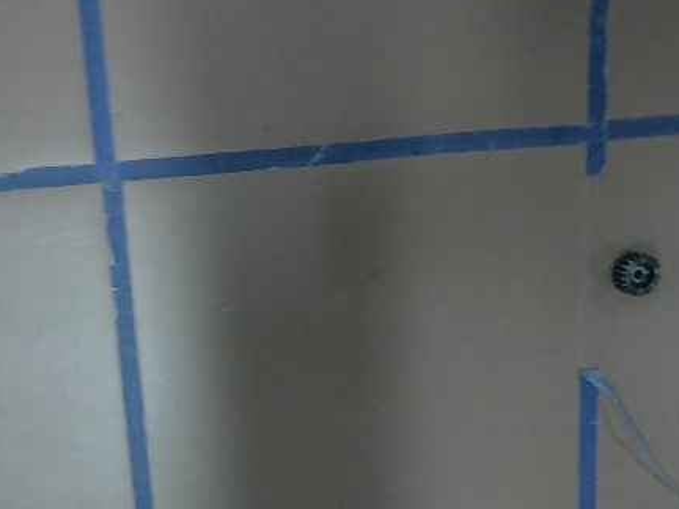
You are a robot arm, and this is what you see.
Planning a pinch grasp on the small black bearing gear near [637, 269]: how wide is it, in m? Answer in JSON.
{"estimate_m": 0.023}

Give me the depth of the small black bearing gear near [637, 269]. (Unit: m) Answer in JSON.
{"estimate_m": 0.373}

